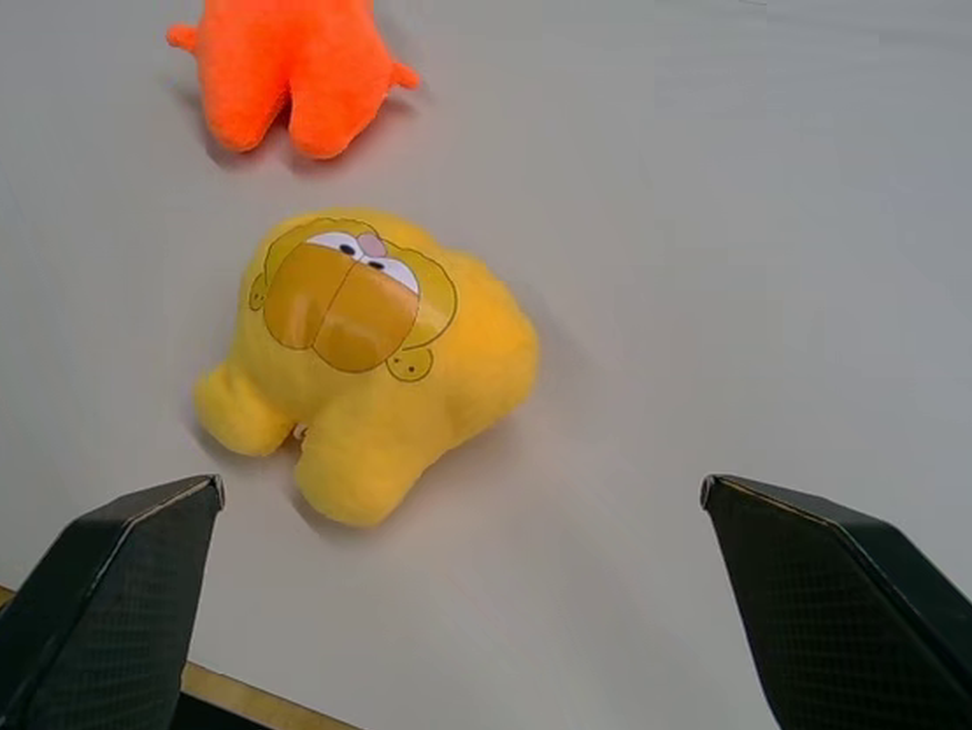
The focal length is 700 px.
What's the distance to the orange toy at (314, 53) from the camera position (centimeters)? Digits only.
28.8
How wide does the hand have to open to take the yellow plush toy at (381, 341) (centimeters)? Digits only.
9.0
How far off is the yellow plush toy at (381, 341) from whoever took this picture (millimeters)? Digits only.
206
